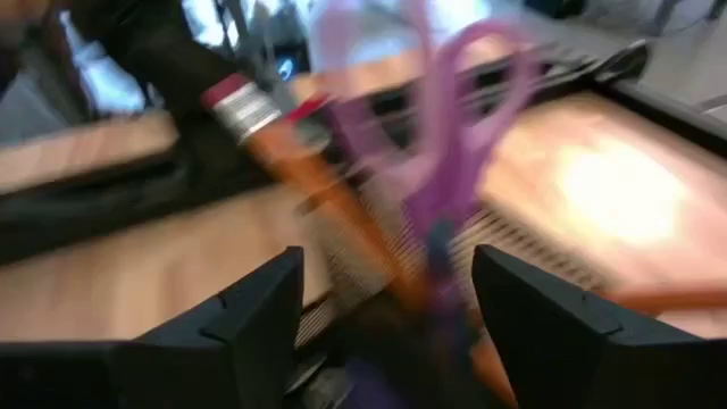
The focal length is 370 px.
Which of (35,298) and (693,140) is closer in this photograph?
(35,298)

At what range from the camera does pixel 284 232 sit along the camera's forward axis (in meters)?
0.257

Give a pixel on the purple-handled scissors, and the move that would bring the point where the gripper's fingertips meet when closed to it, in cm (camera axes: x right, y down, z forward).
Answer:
[437,148], offset (1.3, -3.5, 0.6)

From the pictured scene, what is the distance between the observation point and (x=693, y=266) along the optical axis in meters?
0.213

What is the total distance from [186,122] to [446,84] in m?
0.205

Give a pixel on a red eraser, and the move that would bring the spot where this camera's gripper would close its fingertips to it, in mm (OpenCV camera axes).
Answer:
[227, 90], offset (-96, -90, 126)

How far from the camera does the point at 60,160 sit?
346 mm

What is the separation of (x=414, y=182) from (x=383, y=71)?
34.7cm

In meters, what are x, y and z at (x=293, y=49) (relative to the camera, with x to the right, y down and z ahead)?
(-0.336, -0.755, 1.818)

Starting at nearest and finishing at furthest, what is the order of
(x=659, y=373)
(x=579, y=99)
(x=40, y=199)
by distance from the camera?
(x=659, y=373) → (x=40, y=199) → (x=579, y=99)

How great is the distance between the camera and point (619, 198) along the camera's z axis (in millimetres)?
257

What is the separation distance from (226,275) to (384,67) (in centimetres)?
31.0

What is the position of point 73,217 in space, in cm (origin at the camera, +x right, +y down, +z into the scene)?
(-20.2, 1.1, 25.6)

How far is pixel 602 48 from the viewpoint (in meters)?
2.250

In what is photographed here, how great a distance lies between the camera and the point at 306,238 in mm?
253

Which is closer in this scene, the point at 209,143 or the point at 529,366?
the point at 529,366

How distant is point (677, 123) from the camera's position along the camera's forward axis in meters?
0.308

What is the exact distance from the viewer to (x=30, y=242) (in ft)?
0.837

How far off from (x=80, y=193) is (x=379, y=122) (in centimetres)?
24.8
